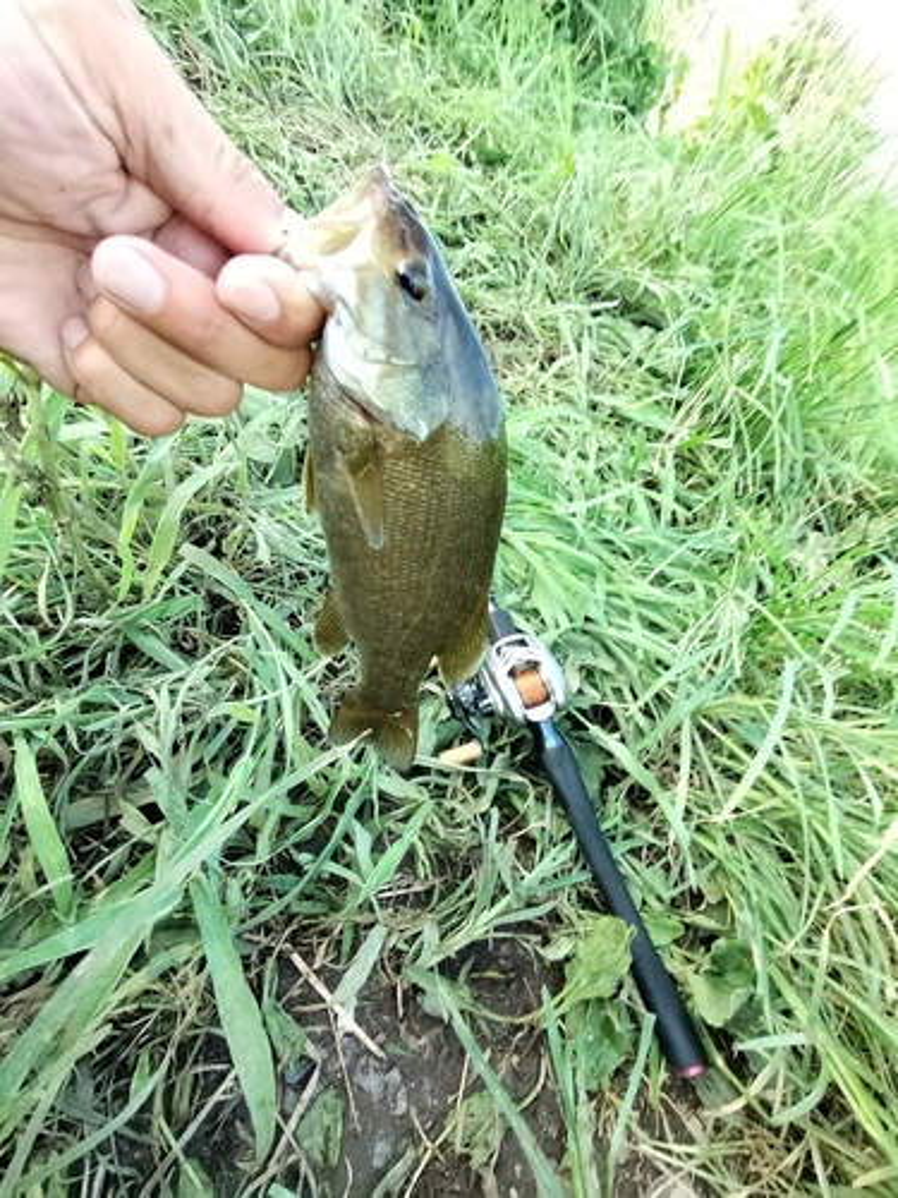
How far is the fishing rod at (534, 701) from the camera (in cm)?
46.8
